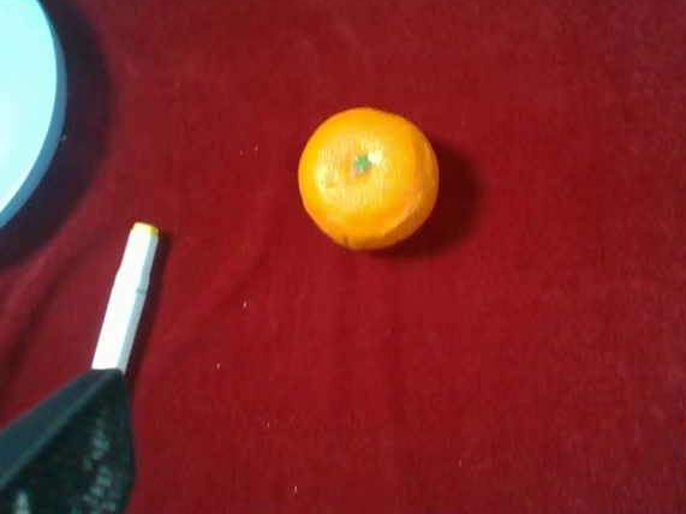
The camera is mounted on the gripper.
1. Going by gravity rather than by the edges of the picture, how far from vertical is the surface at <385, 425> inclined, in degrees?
90
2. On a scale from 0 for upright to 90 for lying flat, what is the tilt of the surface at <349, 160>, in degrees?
86
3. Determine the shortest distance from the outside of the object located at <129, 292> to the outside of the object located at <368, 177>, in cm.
9.3
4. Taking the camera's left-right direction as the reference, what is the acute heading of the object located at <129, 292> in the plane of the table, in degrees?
78
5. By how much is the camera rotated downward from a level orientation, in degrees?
76
